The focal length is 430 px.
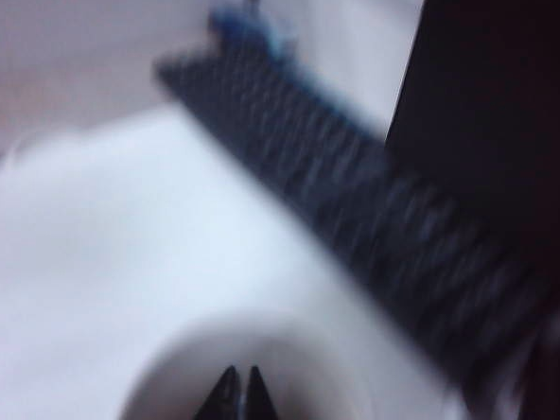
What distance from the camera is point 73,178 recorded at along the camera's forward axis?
0.383m

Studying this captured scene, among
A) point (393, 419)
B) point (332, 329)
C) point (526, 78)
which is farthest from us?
point (332, 329)

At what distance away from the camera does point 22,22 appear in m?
0.529

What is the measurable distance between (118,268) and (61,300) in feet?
0.140

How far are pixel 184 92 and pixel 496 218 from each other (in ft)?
1.022

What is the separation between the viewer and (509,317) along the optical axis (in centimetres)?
27.3

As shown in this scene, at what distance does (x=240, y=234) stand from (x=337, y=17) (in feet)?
1.103

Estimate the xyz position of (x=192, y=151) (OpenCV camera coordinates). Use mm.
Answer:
(-84, -56, 415)

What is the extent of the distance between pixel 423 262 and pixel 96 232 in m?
0.250

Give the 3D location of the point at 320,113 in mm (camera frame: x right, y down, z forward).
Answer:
(38, -92, 409)

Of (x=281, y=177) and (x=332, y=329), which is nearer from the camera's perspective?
(x=332, y=329)

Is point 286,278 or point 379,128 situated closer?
point 286,278

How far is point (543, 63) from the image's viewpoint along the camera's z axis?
7.45 inches

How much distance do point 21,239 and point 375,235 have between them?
0.271m

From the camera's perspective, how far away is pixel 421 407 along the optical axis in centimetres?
26.3

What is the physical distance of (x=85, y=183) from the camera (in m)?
0.379

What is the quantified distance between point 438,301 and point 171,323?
0.586 ft

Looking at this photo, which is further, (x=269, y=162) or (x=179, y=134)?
(x=179, y=134)

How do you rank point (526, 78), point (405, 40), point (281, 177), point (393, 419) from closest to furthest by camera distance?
1. point (526, 78)
2. point (393, 419)
3. point (281, 177)
4. point (405, 40)

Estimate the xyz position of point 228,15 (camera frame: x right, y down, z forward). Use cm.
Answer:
(-7.7, -28.9, 64.1)

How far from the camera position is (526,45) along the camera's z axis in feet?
0.634

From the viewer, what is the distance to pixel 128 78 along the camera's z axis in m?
0.568

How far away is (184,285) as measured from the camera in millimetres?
317
